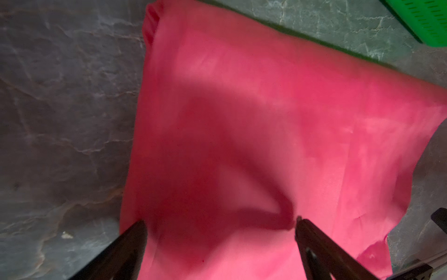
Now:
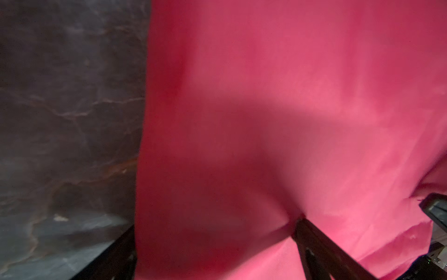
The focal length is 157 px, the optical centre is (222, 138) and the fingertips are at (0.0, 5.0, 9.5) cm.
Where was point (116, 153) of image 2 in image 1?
[118, 179]
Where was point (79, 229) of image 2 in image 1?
[80, 246]
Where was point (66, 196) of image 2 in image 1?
[74, 216]
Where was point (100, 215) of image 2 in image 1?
[100, 233]
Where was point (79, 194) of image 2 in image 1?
[85, 214]
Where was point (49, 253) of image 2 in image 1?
[51, 270]
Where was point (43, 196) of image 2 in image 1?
[57, 215]
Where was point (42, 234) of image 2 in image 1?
[49, 251]
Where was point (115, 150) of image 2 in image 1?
[118, 177]
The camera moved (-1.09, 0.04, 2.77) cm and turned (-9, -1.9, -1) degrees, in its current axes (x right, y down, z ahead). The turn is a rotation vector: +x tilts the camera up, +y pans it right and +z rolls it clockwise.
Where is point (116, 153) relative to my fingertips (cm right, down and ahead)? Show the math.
Match in image 1: (118, 179)
Lens distortion: small
Corrected for the turn = (118, 179) rotated by (9, 1.9, 1) degrees = (127, 151)
Parallax in x = 127 − 116 = 11 px
Pixels from centre = 127 − 222 = -95 px
Depth = (focal length × move right − pixels from centre × move ahead) ÷ parallax = (157 × (-1.09) − (-95) × 2.77) ÷ 11 = (-171.13 − (-263.15)) ÷ 11 = 92.02 ÷ 11 = 8.4 cm
Right of the camera = (x − centre x) × depth ÷ focal length = (116 − 222) × 8.4 ÷ 157 = -5.7 cm
Down from the camera = (y − centre y) × depth ÷ focal length = (153 − 138) × 8.4 ÷ 157 = 0.8 cm
From the fingertips = (right, down, depth) − fingertips = (-5.7, 0.8, 8.4) − (0.0, 5.0, 9.5) = (-5.7, -4.2, -1.1) cm
Would the fingertips close on that exact spot? no
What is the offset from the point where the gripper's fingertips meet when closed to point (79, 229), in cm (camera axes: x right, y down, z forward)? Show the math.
Match in image 1: (80, 246)
Lens distortion: small
Corrected for the turn = (80, 246) rotated by (9, 1.9, 1) degrees = (99, 209)
Parallax in x = 99 − 79 = 20 px
Pixels from centre = 99 − 222 = -123 px
Depth = (focal length × move right − pixels from centre × move ahead) ÷ parallax = (157 × (-1.09) − (-123) × 2.77) ÷ 20 = (-171.13 − (-340.71)) ÷ 20 = 169.58 ÷ 20 = 8.5 cm
Right of the camera ≈ -7.8 cm
Down from the camera ≈ 4.6 cm
From the fingertips = (right, down, depth) − fingertips = (-7.8, 4.6, 8.5) − (0.0, 5.0, 9.5) = (-7.8, -0.4, -1.0) cm
Would the fingertips close on that exact spot? no
